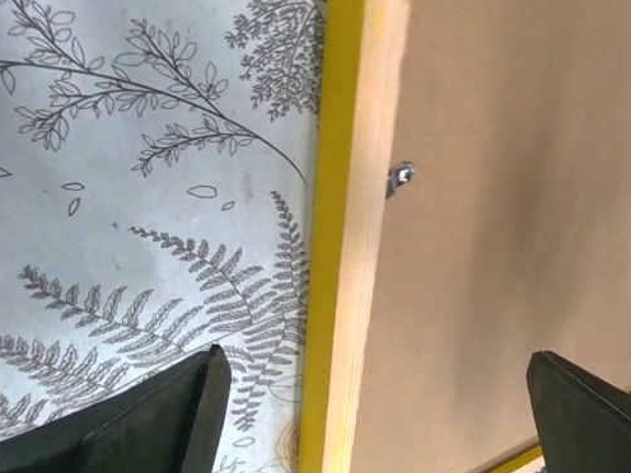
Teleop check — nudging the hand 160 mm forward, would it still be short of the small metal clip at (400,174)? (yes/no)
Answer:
No.
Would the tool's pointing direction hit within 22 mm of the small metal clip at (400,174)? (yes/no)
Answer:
Yes.
